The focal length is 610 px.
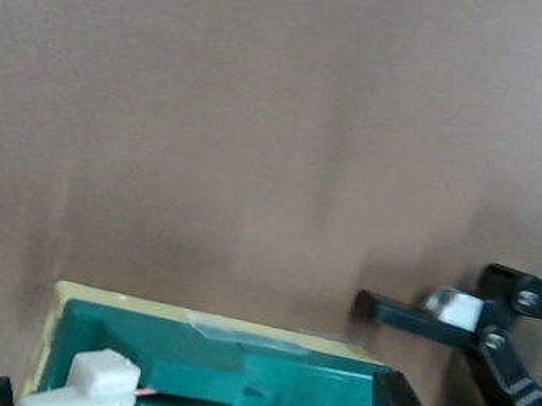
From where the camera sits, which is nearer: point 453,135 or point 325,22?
point 325,22

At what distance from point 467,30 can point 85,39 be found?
0.144 metres

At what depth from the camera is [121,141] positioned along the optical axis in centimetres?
18.1

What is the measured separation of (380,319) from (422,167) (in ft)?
0.198

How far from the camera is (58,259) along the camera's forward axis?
0.589ft

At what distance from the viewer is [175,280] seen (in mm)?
198

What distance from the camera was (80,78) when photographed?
17.2 centimetres

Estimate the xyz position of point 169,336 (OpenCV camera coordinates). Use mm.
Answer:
(-28, 37, 169)

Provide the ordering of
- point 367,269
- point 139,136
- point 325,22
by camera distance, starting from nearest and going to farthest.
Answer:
point 139,136
point 325,22
point 367,269

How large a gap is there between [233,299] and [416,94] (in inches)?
3.97

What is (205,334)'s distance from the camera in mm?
181

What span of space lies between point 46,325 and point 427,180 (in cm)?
14.7

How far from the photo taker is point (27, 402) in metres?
0.137

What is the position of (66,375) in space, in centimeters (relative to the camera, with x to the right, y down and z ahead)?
(-5.6, 4.7, 16.4)

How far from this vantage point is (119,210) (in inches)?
7.28

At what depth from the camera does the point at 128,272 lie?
19.0cm

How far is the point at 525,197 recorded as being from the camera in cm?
26.2

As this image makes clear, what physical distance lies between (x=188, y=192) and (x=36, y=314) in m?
0.059

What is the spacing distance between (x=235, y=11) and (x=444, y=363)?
0.168 m

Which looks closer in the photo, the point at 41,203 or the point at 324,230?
the point at 41,203

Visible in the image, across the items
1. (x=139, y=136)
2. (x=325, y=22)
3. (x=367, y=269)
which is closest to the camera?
(x=139, y=136)

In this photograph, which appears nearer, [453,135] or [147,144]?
[147,144]

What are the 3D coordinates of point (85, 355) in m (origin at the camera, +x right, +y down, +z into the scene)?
(-0.045, 0.037, 0.147)
